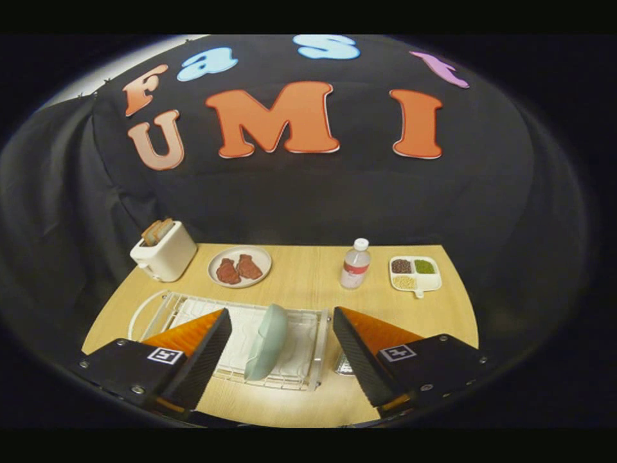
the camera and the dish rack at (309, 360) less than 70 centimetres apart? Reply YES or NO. YES
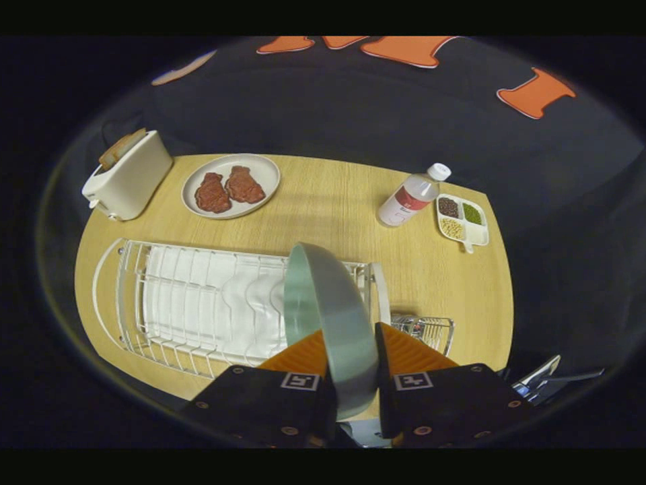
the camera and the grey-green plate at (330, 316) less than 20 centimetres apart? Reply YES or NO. YES
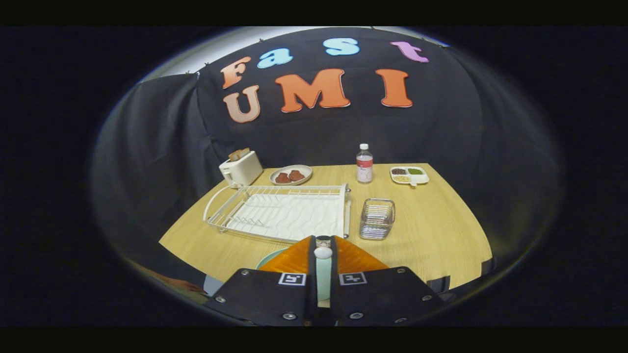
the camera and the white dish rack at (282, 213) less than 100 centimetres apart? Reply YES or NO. YES
